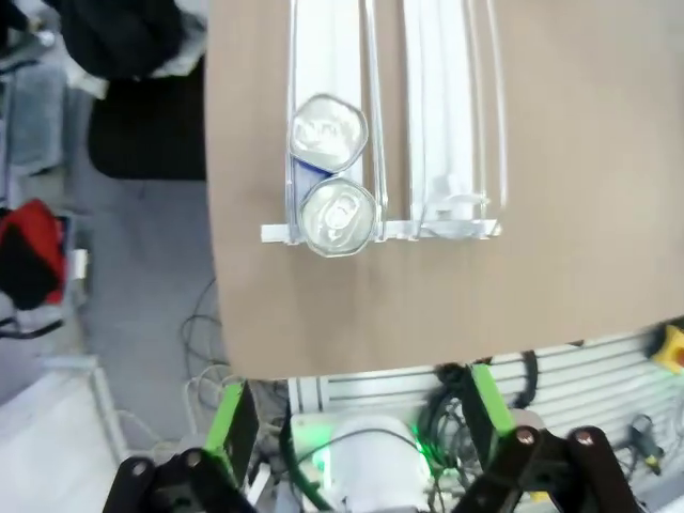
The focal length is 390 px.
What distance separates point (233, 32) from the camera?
0.36 metres

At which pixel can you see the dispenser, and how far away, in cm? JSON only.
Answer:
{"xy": [449, 107], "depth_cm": 37.3}

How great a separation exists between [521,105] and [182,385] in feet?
4.65

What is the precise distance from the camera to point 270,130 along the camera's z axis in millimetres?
377

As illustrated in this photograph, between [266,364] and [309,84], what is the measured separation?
11.84 inches

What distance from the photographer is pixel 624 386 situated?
1.956 feet

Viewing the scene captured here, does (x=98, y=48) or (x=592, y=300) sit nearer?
(x=592, y=300)

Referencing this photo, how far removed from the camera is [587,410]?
0.60 metres

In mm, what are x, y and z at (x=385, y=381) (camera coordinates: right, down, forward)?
(63, 177, 563)

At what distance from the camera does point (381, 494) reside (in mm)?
412

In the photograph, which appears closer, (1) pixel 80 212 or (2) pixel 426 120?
(2) pixel 426 120

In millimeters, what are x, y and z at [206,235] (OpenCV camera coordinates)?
(-471, -93, 1281)

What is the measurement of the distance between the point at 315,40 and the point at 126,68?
597 millimetres

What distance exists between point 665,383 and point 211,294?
1.36 metres

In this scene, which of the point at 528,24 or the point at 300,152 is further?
the point at 528,24

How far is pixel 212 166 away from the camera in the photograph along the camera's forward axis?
38.0 centimetres

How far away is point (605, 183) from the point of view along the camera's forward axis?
1.302ft

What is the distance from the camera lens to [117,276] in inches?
50.76
